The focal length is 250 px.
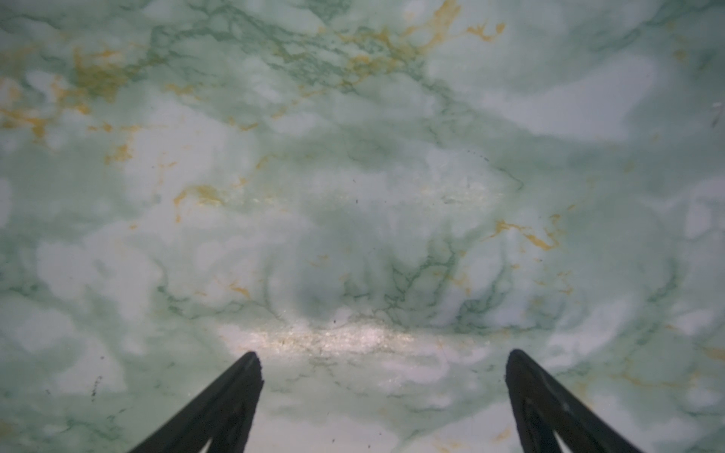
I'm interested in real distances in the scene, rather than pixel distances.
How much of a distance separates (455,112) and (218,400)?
12.0cm

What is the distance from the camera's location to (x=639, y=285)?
4.31 inches

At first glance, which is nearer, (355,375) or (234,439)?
(234,439)

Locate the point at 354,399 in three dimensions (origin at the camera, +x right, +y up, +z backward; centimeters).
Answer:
(-1.3, -8.1, -12.2)

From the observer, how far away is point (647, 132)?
0.328 feet

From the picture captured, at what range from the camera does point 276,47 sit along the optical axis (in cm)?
9.9

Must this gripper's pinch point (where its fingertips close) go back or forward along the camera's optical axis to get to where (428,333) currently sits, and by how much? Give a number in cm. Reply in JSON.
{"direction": "forward", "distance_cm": 2.1}

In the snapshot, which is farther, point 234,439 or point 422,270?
point 422,270

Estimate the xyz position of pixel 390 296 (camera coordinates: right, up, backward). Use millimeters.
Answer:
(4, -32, -113)

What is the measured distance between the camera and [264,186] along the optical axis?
107mm

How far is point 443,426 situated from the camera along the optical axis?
0.123 m

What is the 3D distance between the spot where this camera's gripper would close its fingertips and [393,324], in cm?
2.3

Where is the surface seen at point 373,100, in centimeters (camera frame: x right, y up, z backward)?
(-0.3, 4.4, -10.1)

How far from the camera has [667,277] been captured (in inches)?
4.28

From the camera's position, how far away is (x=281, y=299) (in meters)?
0.115

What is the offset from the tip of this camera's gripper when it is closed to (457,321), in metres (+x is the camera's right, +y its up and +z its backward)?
(0.035, 0.007, -0.020)

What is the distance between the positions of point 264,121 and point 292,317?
0.081m

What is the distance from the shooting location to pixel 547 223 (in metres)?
0.106

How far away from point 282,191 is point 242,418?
77mm

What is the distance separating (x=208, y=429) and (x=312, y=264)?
0.190 feet

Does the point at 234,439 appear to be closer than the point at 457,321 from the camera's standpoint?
Yes

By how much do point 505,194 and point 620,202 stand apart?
0.047 m

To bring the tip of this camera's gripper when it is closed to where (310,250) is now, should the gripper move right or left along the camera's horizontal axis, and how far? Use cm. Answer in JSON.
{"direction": "left", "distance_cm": 3.0}

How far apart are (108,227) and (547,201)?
0.622ft

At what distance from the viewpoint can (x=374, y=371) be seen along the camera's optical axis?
119mm
